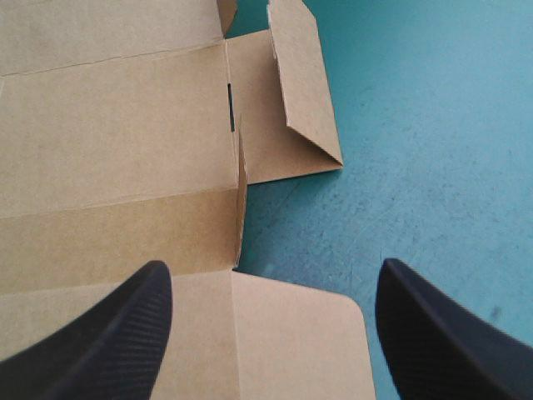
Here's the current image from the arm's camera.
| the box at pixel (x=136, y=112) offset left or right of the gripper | 144 mm to the left. |
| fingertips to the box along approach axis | 344 mm. |
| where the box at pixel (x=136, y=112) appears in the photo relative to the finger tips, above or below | Above. |
